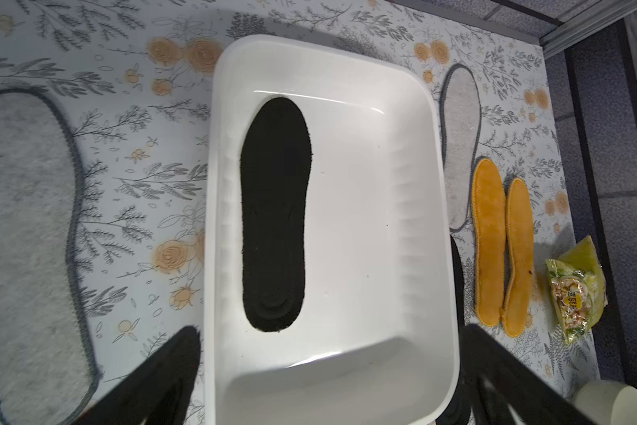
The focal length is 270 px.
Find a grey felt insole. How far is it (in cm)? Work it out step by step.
Position in the image: (459, 102)
Endpoints: (460, 65), (460, 229)
Apparent span = 229 - 65 = 164 px
Real span: about 25.3 cm
Depth = focal length * real span / apparent span = 270 * 25.3 / 164 = 41.7 cm
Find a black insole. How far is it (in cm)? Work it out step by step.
Position in the image: (276, 155)
Endpoints: (242, 212), (304, 216)
Apparent span = sqrt((304 - 242)^2 + (216 - 212)^2) = 62 px
Real span: about 6.5 cm
Depth = focal length * real span / apparent span = 270 * 6.5 / 62 = 28.3 cm
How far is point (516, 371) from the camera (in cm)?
7.2
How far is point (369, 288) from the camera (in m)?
0.330
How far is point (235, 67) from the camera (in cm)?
25.3
